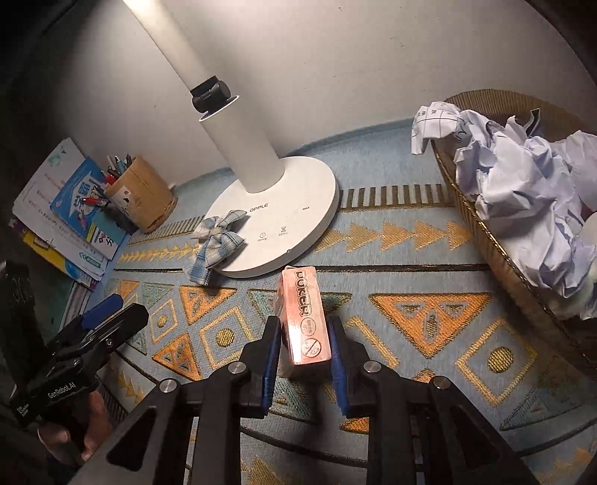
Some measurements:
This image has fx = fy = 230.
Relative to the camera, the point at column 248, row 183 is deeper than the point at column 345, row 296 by 7.5 cm.
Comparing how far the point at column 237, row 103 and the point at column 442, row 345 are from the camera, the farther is the point at column 237, row 103.
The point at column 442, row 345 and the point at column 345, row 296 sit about 7.4 cm from each other.
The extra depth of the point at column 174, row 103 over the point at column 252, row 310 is 4.4 cm.
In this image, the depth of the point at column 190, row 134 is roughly 26.9 cm.
